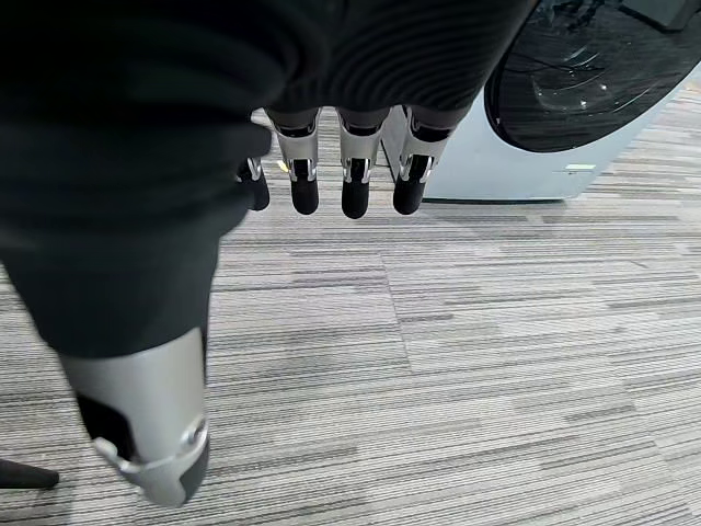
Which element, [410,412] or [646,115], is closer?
[410,412]

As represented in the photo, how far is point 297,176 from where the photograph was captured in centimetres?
18.3

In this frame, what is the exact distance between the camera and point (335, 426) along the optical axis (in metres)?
0.581

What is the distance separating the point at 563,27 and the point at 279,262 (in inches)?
26.71

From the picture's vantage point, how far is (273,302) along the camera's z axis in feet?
2.282

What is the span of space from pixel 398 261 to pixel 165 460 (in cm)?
77.7

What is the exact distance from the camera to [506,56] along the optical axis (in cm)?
63.2

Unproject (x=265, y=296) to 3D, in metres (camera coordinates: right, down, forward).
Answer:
(-0.138, 0.037, 0.701)

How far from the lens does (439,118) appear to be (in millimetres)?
110

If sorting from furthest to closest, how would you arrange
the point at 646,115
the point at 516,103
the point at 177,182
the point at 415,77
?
1. the point at 646,115
2. the point at 516,103
3. the point at 415,77
4. the point at 177,182

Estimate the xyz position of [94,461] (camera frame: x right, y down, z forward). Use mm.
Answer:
(-350, 270, 505)

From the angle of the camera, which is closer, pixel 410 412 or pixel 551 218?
pixel 410 412

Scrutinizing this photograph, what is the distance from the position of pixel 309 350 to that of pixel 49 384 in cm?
42.1

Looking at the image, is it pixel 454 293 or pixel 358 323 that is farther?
pixel 454 293

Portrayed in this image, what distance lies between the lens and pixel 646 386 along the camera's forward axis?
2.418 feet

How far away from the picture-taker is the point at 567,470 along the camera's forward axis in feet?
1.989

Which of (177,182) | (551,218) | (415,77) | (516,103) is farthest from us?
(551,218)

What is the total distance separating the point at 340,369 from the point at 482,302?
0.378m

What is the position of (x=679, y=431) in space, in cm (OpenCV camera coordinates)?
(71.1, 31.5, 69.1)

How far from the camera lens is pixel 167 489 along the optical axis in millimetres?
66

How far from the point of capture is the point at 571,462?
61.4 cm

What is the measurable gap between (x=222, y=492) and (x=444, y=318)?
0.520 m

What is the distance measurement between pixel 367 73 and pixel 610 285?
108.0cm
